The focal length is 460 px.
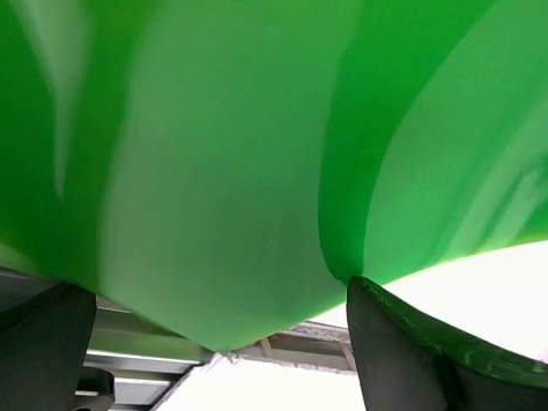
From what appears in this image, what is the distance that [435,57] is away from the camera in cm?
9.4

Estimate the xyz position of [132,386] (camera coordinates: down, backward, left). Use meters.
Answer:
(0.071, -0.170, 0.055)

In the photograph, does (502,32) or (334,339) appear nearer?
(502,32)

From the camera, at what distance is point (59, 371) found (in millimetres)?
112

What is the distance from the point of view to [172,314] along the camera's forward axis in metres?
0.135

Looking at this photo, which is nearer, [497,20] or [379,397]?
[497,20]

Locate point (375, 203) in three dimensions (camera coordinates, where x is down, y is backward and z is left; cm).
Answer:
(0.0, -12.1, -2.6)

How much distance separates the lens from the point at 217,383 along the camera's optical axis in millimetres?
180

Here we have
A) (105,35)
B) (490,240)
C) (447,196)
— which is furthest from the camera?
(490,240)

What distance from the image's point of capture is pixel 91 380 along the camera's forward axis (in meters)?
0.155

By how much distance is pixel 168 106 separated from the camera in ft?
0.280

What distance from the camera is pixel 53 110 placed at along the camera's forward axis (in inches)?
3.09

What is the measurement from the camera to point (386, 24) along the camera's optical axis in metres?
0.086

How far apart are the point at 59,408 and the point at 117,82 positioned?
8.7 cm

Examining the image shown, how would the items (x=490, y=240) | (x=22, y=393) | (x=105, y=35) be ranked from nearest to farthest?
(x=105, y=35) < (x=22, y=393) < (x=490, y=240)

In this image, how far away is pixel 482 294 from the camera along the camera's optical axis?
17.8 centimetres

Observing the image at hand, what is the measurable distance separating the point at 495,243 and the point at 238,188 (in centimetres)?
9.4

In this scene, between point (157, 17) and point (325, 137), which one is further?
point (325, 137)

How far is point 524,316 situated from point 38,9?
218 millimetres

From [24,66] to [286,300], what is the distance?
102 mm

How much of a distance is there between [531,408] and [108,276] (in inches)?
3.78

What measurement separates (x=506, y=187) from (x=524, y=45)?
4.5cm

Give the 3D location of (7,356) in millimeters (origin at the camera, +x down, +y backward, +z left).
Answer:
(31, -88, 55)
